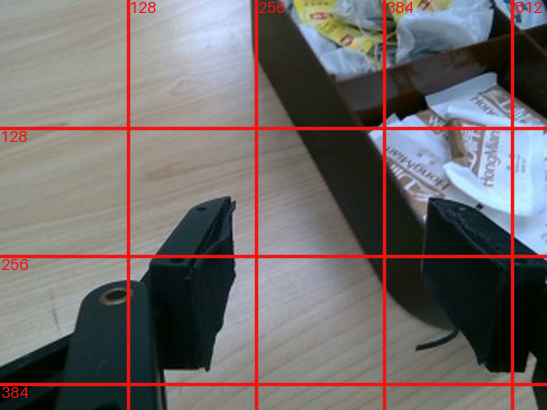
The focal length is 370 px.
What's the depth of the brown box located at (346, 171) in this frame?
It's 177mm away.
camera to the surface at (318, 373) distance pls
About 164mm from the camera.
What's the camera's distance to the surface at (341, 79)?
Close to 184mm.
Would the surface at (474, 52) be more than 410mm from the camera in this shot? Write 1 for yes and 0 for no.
0
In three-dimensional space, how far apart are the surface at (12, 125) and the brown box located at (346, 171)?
I'd say 194mm.
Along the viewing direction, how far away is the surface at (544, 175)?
Approximately 174mm.
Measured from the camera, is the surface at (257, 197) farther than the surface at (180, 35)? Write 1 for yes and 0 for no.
0
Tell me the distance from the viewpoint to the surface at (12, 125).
About 224mm from the camera.
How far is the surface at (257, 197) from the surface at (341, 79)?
I'd say 75mm.
